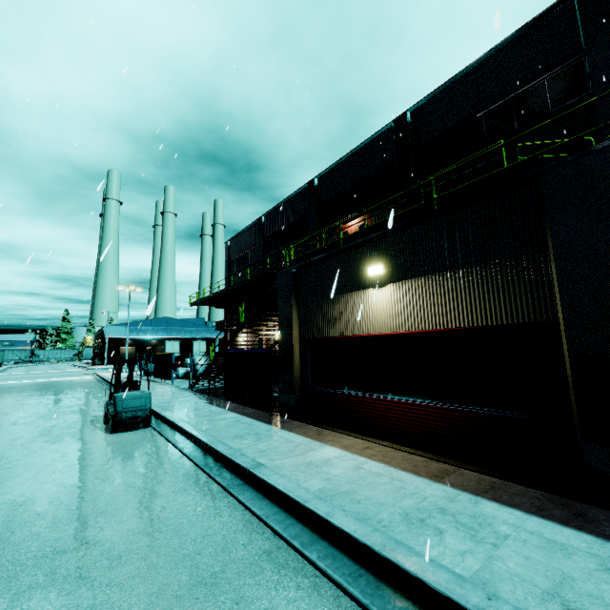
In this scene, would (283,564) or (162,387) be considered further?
(162,387)

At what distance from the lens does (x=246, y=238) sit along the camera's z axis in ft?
106

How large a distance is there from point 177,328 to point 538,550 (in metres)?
74.9

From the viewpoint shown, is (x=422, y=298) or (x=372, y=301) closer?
(x=422, y=298)

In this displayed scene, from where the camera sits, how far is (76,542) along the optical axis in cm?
397

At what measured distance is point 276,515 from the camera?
436cm

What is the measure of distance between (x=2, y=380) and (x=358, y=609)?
44.2 meters

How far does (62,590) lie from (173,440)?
5.15m

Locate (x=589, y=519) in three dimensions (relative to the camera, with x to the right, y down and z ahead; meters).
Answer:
(3.43, 2.59, 3.68)

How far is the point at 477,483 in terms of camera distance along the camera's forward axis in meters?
4.72

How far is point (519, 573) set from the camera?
9.39 ft

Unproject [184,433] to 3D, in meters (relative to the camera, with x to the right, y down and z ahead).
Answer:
(-3.38, 3.59, 8.54)

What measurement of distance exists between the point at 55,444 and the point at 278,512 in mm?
7654

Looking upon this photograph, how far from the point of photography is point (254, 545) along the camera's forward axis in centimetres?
380

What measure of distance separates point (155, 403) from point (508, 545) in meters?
13.2

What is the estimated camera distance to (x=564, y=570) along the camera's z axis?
9.46 ft

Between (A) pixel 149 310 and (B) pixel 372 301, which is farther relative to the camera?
(B) pixel 372 301

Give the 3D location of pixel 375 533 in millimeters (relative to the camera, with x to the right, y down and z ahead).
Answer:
(805, 2622, 3504)

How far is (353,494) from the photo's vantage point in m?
4.50

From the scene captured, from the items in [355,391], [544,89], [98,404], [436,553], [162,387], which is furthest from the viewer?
[162,387]

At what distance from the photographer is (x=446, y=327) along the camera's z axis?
629 centimetres

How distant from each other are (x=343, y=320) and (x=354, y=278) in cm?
122

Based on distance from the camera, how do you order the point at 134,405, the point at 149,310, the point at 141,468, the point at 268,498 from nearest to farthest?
the point at 149,310
the point at 268,498
the point at 141,468
the point at 134,405
